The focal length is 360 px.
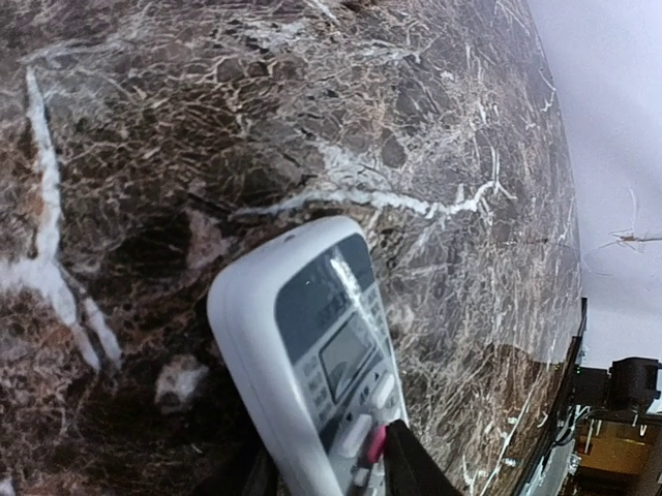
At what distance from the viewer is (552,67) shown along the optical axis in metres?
0.446

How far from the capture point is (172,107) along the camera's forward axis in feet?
0.258

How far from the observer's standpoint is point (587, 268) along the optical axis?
56.5 cm

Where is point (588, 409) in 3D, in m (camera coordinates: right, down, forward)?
(0.452, 0.273, 0.443)

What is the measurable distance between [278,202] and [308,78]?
45mm

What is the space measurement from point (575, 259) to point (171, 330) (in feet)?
1.890

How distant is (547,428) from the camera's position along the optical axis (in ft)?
1.246

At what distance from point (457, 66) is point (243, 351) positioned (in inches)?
7.99

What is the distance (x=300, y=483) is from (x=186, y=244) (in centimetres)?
6.3

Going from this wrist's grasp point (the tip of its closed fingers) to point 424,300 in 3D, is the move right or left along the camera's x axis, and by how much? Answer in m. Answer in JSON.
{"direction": "right", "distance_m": 0.042}

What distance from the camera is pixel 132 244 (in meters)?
0.073

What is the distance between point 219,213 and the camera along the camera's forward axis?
0.088 meters

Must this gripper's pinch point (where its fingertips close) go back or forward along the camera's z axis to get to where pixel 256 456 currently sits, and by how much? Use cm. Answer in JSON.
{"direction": "back", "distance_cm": 1.9}

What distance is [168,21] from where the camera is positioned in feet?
0.249

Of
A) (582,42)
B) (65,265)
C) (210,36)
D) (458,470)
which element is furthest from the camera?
(582,42)

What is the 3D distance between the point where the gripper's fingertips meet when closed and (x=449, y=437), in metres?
0.118

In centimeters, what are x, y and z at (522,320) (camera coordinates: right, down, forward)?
(16.3, 5.8, 25.3)

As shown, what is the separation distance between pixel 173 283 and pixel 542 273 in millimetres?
328

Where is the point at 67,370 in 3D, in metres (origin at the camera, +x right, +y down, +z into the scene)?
(-0.056, 0.027, 0.061)

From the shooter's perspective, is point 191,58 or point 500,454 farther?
point 500,454

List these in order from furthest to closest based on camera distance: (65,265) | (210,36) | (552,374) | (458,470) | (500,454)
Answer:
(552,374), (500,454), (458,470), (210,36), (65,265)

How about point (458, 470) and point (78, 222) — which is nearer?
point (78, 222)

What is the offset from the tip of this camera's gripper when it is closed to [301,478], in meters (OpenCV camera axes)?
(-0.007, -0.001, -0.022)

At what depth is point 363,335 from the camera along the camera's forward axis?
0.094 metres

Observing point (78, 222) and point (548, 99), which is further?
point (548, 99)

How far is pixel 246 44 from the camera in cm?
9.2

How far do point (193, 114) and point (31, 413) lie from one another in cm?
8.3
